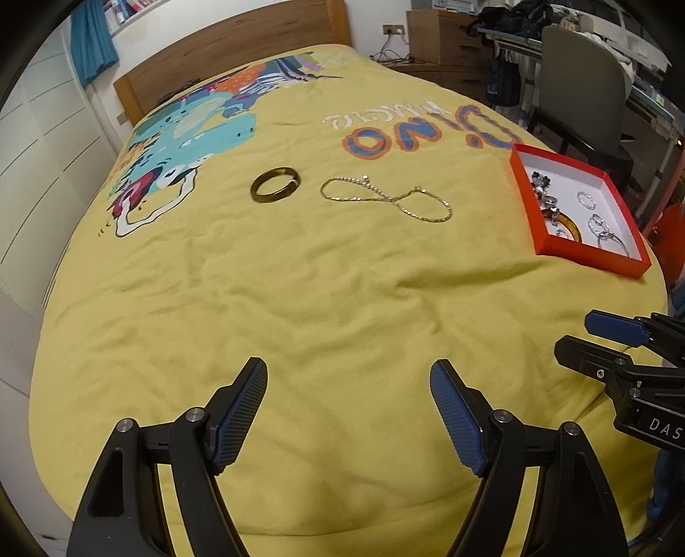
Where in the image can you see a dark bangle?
(274, 184)

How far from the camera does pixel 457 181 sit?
317 mm

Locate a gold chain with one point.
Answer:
[385,198]

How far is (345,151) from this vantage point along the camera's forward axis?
0.38m

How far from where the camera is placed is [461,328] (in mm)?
216

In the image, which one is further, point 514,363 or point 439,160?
point 439,160

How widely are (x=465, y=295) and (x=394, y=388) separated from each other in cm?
11.3

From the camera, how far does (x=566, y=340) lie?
0.11 meters

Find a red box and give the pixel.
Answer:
[574, 256]

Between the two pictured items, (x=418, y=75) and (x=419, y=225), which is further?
(x=418, y=75)

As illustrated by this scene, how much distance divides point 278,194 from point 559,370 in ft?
1.27

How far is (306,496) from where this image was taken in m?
0.16

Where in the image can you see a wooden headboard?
(231, 56)

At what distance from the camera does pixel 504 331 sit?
0.20m

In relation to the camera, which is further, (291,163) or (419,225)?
(291,163)

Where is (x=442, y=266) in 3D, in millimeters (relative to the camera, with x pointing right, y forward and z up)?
(92, 245, 25)

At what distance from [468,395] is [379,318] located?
0.14 metres

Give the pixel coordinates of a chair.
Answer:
(578, 90)

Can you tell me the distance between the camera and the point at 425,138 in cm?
38.3

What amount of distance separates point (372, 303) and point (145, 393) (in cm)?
27.6

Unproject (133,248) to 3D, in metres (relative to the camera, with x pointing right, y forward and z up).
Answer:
(-0.385, 0.353, 0.078)

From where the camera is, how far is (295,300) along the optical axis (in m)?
0.25
